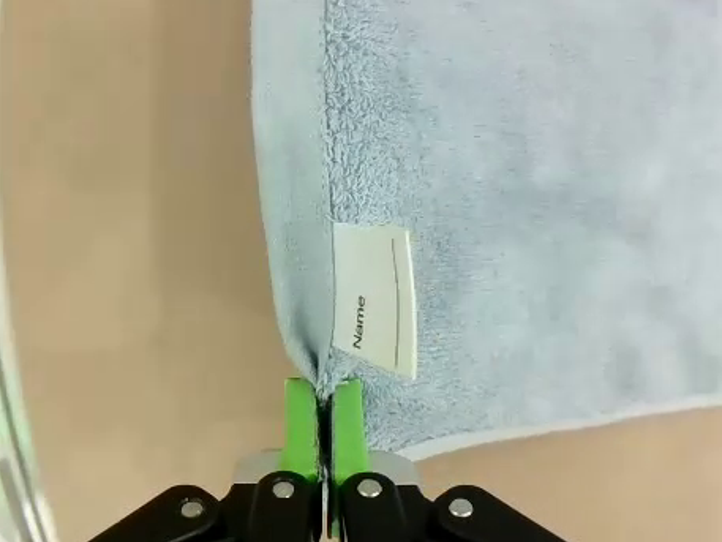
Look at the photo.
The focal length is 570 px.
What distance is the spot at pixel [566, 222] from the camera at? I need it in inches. 7.2 in or so.
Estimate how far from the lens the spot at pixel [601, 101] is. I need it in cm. Close to 17.4 cm.
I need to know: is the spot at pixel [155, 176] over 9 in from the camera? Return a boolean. false
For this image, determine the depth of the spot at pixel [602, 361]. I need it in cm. I'd estimate 19.7 cm.
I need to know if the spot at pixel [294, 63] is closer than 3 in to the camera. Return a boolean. false
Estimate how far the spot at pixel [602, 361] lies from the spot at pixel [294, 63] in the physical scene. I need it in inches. About 5.8 in apart.
